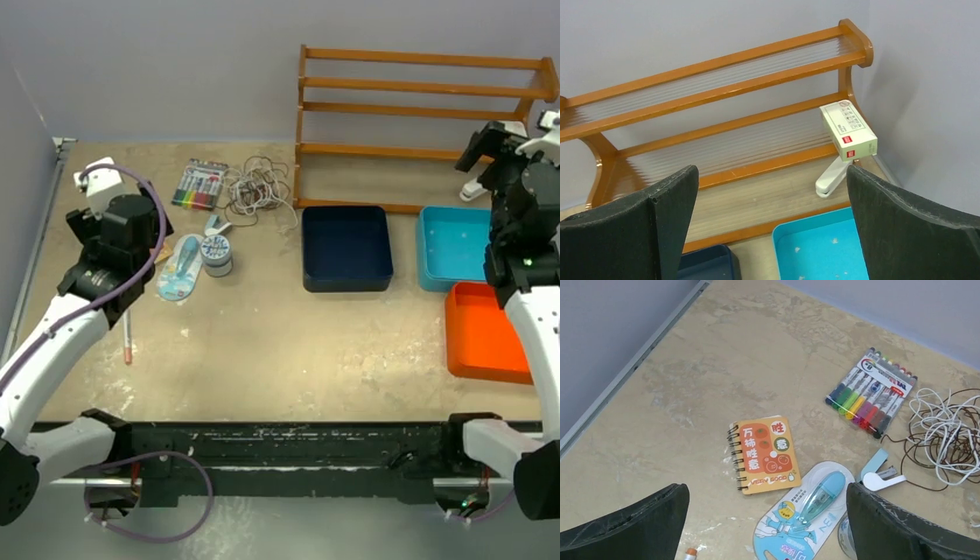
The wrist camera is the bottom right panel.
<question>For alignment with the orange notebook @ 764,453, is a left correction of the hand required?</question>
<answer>yes</answer>
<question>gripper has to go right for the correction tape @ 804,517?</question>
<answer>yes</answer>
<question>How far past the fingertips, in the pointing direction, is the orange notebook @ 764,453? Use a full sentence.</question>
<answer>Counting only the direction the gripper points, the orange notebook @ 764,453 is ahead of the jaw tips by 0.169 metres.</answer>
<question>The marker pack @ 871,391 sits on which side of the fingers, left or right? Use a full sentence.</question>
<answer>The lateral correction needed for the marker pack @ 871,391 is to the right.</answer>
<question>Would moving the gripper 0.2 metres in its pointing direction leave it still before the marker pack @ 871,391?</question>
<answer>yes</answer>
